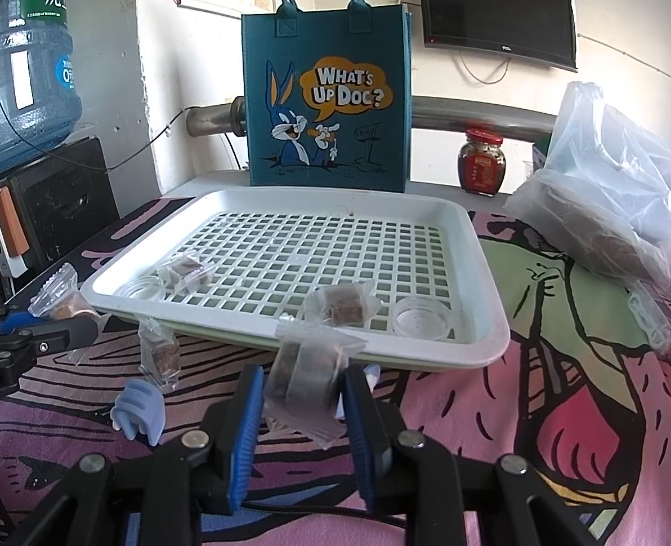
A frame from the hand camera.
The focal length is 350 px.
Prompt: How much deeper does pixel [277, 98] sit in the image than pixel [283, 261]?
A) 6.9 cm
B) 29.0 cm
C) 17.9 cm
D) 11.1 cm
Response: C

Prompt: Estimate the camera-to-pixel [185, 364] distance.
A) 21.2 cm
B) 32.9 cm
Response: A

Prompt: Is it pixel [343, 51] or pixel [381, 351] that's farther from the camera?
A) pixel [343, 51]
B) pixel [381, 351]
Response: A

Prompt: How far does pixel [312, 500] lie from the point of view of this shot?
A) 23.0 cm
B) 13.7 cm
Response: B

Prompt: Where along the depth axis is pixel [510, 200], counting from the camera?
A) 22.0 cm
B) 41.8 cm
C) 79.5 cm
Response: B

